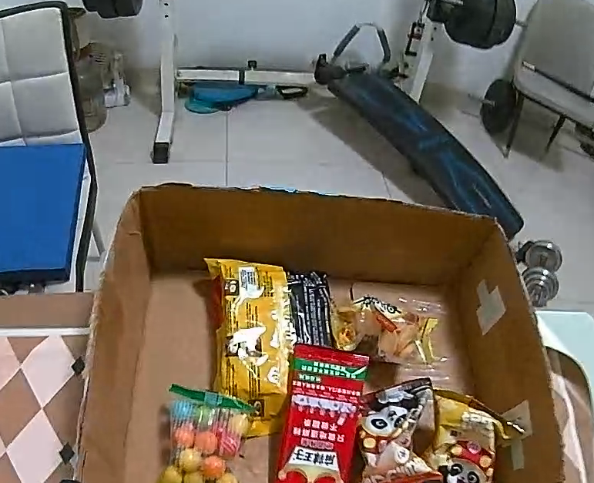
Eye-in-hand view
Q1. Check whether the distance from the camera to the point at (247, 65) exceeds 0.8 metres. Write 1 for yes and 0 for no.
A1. 1

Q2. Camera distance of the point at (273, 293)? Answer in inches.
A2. 16.0 inches.

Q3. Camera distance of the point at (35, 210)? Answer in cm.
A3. 78.5 centimetres.

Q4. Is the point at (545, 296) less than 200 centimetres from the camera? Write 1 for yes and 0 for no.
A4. 1

